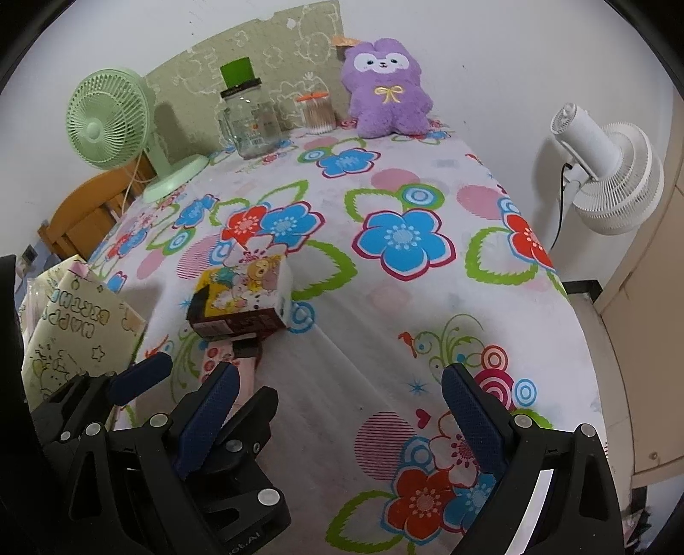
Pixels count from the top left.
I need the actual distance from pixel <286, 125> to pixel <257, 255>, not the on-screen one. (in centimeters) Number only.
41.6
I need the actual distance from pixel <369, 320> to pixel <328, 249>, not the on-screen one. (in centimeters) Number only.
7.6
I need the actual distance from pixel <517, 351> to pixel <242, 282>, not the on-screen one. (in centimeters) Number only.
18.1
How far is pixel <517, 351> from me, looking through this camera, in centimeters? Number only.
12.9
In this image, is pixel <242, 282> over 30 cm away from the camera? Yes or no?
No
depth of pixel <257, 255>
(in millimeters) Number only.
224
